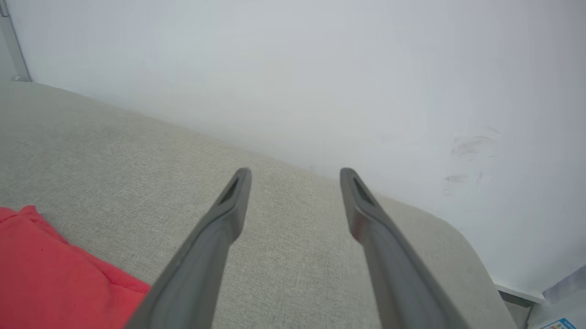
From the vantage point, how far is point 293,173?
443 millimetres

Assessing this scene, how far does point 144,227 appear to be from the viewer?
25.5 cm

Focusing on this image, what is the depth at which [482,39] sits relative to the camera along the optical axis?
1.402ft

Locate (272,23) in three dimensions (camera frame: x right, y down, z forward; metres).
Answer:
(-0.045, -0.309, 0.496)

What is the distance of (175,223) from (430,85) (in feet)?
1.805

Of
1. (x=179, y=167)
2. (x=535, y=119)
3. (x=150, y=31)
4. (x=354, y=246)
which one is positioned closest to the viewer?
(x=354, y=246)

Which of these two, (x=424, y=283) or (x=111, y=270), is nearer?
(x=424, y=283)

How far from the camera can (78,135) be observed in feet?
1.176

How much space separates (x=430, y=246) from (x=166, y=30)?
0.744 metres

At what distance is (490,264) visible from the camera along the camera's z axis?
26.58 inches

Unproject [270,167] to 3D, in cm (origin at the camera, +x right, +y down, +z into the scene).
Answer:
(-4.2, 1.1, 43.5)

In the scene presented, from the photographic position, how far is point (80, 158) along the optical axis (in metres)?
0.316

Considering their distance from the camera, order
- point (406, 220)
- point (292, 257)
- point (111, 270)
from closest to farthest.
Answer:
point (111, 270) → point (292, 257) → point (406, 220)

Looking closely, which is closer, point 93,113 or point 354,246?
point 354,246

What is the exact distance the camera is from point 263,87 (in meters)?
0.568

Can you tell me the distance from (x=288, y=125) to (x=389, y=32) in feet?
1.008

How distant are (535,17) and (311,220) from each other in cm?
56.5

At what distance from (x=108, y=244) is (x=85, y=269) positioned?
0.114 feet

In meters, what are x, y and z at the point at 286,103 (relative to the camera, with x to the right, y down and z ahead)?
(-0.014, -0.151, 0.575)

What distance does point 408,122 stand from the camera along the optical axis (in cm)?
53.3

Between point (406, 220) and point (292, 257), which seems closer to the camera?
point (292, 257)

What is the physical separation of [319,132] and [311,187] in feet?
0.740

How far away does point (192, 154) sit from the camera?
395 mm
